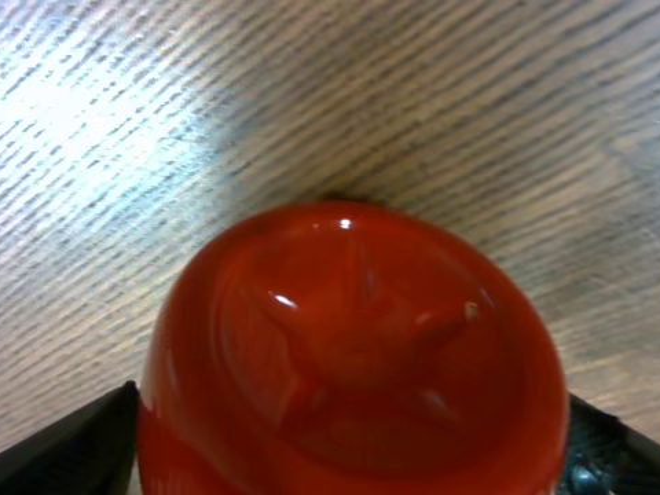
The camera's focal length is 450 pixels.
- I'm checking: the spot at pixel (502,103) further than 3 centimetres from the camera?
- Yes.
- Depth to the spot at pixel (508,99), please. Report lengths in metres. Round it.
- The spot at pixel (508,99) sits about 0.07 metres away.
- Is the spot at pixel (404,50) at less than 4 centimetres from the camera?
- No.
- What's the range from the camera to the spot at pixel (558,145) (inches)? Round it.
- Estimated at 3 inches.
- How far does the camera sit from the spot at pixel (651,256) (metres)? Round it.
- It's roughly 0.09 metres from the lens.
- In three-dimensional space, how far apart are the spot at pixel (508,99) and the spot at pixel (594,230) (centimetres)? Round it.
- roughly 3 centimetres
